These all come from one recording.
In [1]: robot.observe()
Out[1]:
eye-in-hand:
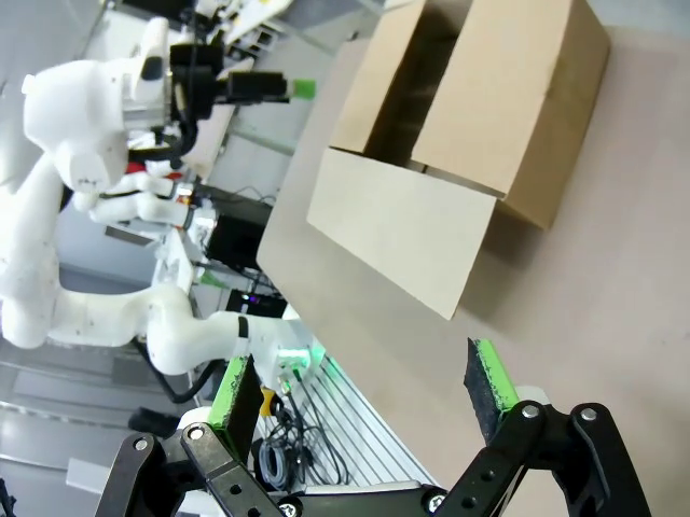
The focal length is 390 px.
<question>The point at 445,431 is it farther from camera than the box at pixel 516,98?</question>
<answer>yes</answer>
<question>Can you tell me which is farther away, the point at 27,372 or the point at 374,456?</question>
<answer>the point at 27,372</answer>
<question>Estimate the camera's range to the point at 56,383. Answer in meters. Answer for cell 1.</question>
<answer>2.75 metres</answer>
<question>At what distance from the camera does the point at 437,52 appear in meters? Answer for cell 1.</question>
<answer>0.57 metres</answer>
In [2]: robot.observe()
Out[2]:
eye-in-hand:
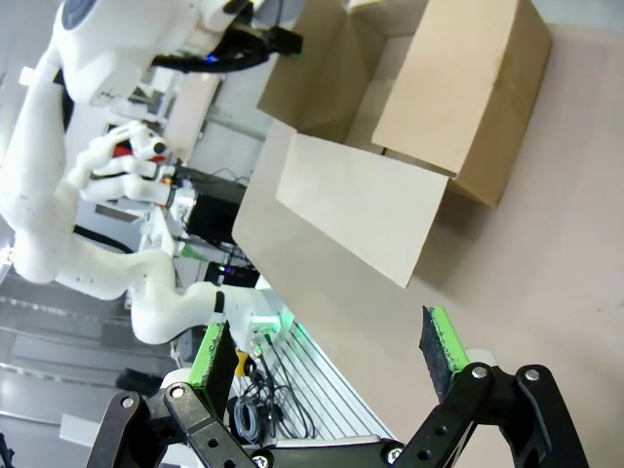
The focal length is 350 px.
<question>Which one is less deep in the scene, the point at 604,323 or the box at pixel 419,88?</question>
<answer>the point at 604,323</answer>
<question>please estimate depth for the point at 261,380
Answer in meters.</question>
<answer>0.92 metres</answer>
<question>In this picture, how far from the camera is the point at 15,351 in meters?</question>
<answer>2.38 metres</answer>
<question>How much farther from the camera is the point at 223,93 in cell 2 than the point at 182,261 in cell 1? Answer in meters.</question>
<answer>2.59 metres</answer>
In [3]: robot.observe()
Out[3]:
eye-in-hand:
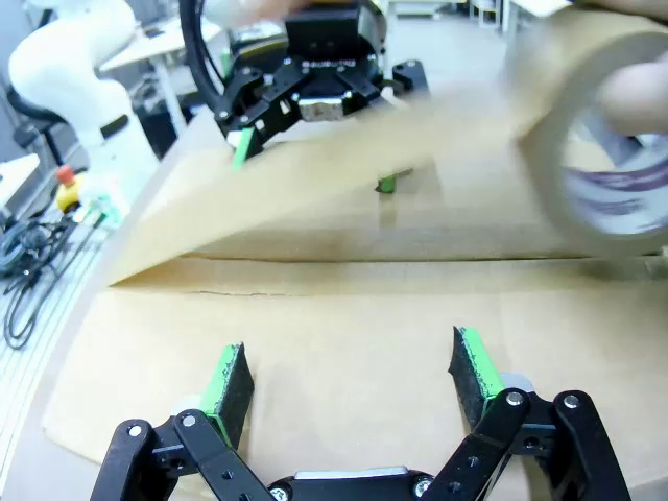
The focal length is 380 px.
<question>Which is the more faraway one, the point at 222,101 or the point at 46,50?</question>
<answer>the point at 46,50</answer>
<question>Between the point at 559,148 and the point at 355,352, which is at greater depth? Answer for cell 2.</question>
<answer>the point at 355,352</answer>
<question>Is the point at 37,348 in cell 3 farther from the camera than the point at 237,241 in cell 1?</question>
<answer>no</answer>
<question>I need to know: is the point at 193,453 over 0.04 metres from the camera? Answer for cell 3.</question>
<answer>yes</answer>
